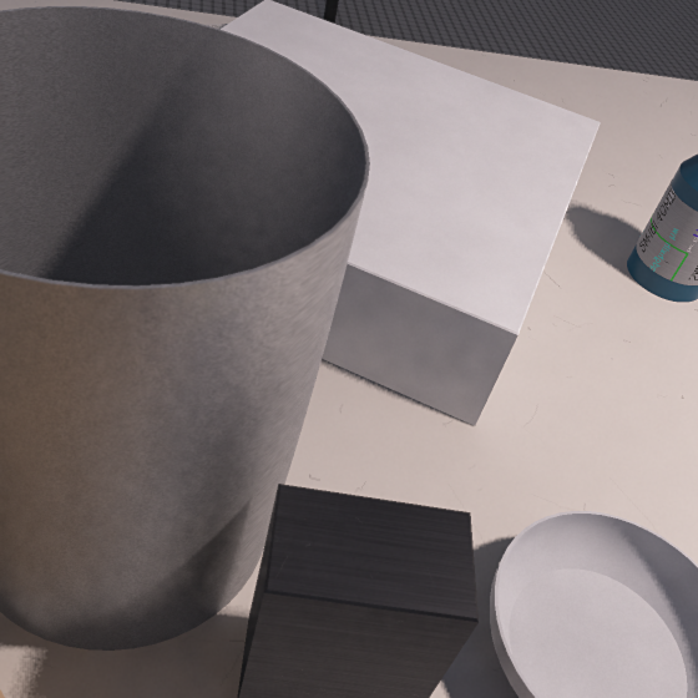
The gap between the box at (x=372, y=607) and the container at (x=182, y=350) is 6 millimetres.
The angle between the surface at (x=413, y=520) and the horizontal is 0 degrees.
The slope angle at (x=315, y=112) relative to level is 90 degrees.
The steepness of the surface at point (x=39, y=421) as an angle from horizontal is 89 degrees.
